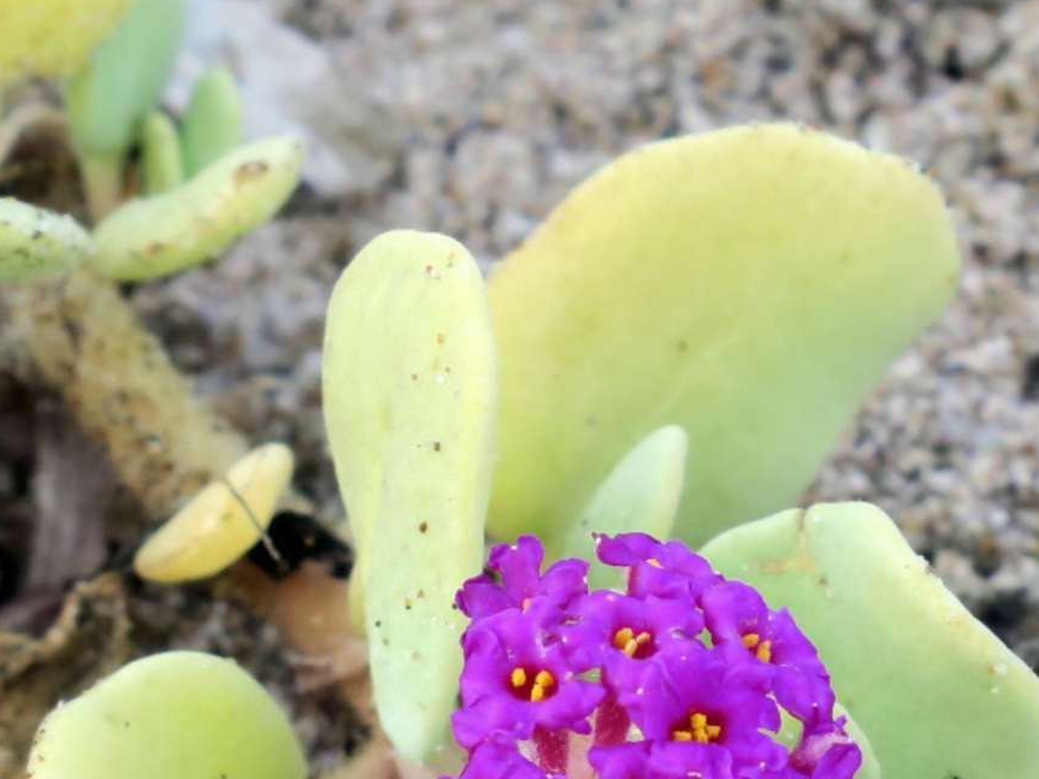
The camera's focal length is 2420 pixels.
The thick stem located at (x=124, y=388) vs the thick fleshy leaf located at (x=414, y=460): how much deeper into the scene is the first, in inches? Use a full sentence.

Compared with the thick fleshy leaf located at (x=414, y=460), the thick stem located at (x=124, y=388) is farther from the lens by 1.6 in.

What's the depth to the magenta flower cluster, in inches? Use a full sentence.

The z-distance from the camera to the magenta flower cluster is 5.7 in.

How far is the thick stem located at (x=124, y=388) located from the magenta flower cluster located at (x=635, y=763), in inches? Use a full sentence.

A string stretched from the thick stem located at (x=124, y=388) to the magenta flower cluster located at (x=635, y=763) would measure 2.6 in.

How much greater is the camera distance to pixel (x=685, y=247) than to pixel (x=707, y=757), in inches? Use a full sentence.

From the viewpoint, pixel (x=685, y=247) is farther than pixel (x=707, y=757) by approximately 1.1 in.

